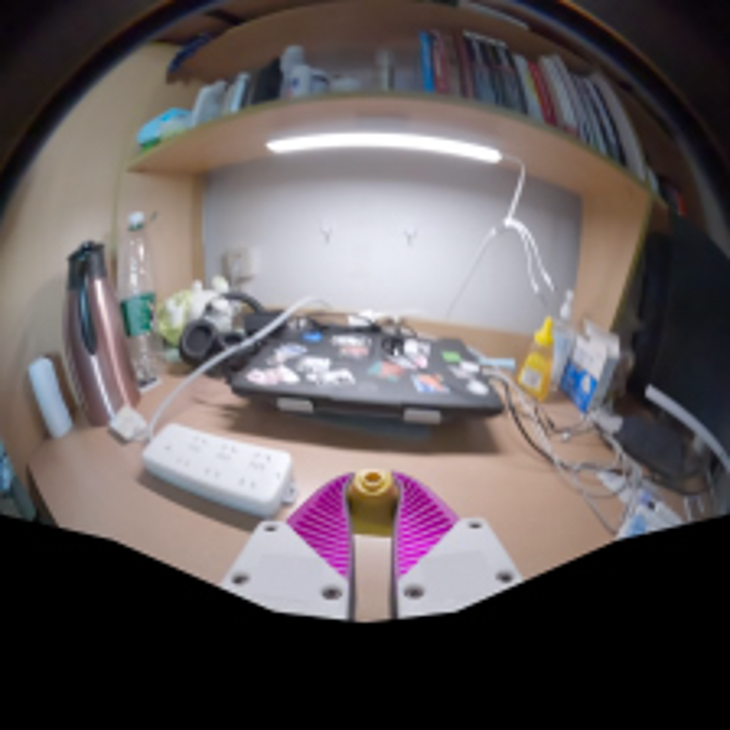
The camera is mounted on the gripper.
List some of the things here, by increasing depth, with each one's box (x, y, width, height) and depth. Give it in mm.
- white power strip: [143, 424, 154, 94], 244 mm
- clear plastic water bottle: [117, 212, 46, 176], 352 mm
- black laptop with stickers: [231, 326, 271, 98], 394 mm
- yellow glue bottle: [518, 316, 36, 85], 442 mm
- black headphones: [179, 293, 98, 85], 494 mm

